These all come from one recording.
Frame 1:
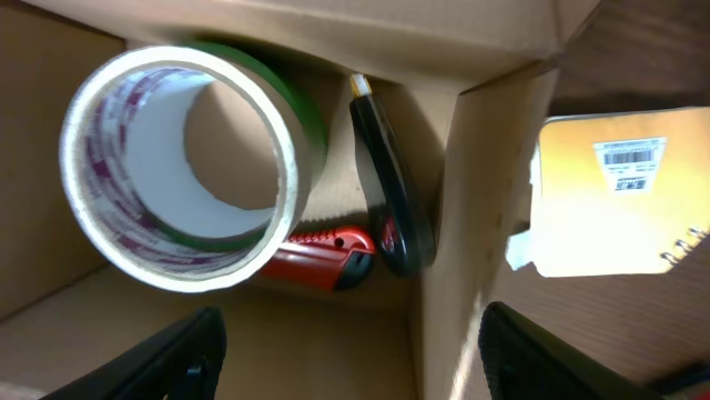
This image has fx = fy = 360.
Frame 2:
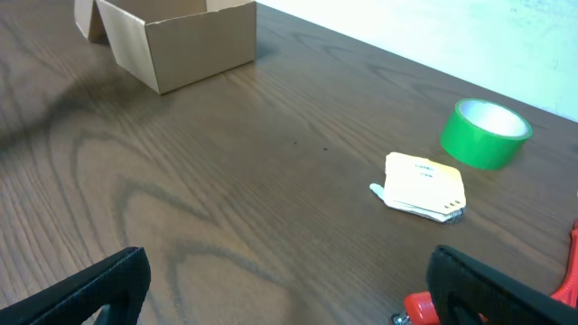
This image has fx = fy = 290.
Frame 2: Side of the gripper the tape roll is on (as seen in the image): right
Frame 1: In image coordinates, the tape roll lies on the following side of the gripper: left.
